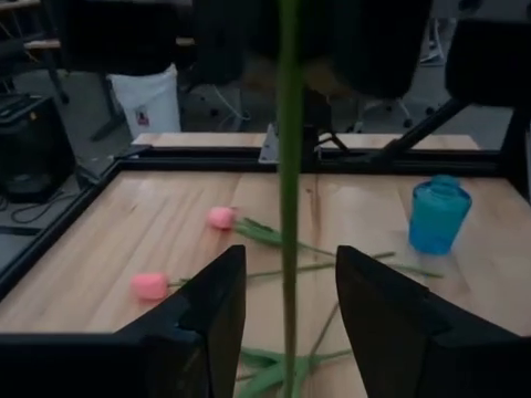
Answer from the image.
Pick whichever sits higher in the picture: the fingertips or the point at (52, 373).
The fingertips
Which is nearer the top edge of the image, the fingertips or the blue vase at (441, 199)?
The blue vase at (441, 199)
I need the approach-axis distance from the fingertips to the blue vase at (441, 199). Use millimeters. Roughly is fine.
Around 316 mm
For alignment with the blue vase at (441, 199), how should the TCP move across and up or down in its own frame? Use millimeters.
Right 207 mm, down 91 mm
